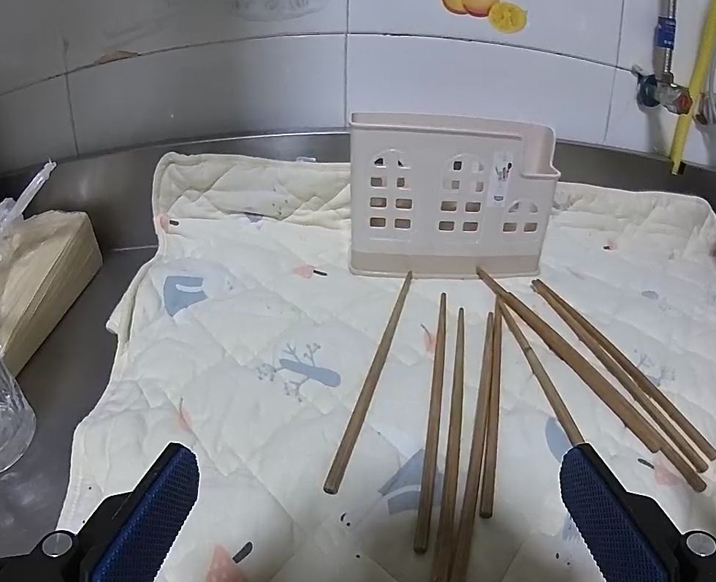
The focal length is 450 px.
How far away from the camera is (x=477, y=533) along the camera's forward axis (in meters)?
0.205

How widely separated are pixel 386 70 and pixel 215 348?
13.23 inches

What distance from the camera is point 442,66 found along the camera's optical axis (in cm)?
44.8

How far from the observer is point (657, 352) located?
32.5 centimetres

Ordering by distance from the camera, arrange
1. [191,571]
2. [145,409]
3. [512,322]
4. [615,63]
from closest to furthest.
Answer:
[191,571] → [145,409] → [512,322] → [615,63]

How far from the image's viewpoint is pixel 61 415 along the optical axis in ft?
0.905

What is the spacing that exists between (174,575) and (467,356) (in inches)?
9.73

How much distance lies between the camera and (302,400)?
28.9 cm

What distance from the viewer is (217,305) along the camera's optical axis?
37.2cm

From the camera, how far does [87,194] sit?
0.458 metres

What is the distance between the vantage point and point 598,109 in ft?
1.561

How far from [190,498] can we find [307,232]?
0.389m

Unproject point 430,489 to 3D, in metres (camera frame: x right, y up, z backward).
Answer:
(0.040, -0.109, -0.230)

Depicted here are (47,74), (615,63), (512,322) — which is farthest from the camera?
(615,63)

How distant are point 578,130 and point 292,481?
509 millimetres

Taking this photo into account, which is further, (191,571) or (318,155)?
(318,155)

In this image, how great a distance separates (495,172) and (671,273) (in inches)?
10.99

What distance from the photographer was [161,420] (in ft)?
0.873

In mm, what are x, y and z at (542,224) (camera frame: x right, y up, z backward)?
(176, 65, -404)

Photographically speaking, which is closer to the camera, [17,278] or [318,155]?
[17,278]

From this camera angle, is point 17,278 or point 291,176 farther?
point 291,176

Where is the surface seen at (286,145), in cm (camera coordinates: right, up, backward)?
(-7.6, 15.3, -45.6)

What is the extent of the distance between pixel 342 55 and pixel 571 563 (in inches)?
19.07
